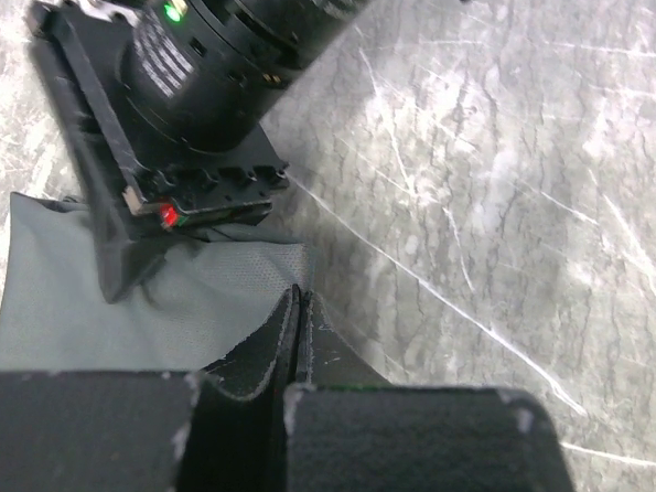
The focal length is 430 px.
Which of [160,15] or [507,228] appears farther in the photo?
[507,228]

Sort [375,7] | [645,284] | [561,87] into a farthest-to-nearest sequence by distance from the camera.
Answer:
[375,7], [561,87], [645,284]

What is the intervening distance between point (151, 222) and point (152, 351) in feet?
0.28

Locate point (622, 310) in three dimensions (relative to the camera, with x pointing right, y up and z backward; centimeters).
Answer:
(14.5, -3.2, -21.2)

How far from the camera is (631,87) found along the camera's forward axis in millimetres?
229

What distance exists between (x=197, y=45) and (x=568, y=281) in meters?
0.20

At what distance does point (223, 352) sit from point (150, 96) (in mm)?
119

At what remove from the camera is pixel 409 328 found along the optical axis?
0.22 metres

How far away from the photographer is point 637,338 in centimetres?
20.9

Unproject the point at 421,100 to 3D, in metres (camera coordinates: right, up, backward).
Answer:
(0.052, 0.081, -0.242)

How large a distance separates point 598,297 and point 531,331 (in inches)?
1.45

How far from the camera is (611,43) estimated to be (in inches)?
9.22

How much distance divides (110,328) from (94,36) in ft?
0.46

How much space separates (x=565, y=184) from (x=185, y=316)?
0.673ft

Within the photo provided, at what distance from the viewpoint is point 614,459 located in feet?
0.66

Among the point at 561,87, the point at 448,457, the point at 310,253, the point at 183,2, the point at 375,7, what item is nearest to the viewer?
the point at 448,457

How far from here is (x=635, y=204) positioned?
21.9 cm

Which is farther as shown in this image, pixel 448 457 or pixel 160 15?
pixel 160 15

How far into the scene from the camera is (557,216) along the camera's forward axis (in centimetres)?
22.3

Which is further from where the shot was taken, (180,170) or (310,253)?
(310,253)

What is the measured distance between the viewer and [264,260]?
0.19m

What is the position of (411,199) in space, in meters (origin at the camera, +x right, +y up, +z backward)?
(0.045, 0.025, -0.234)

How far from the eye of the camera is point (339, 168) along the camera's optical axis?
0.792ft
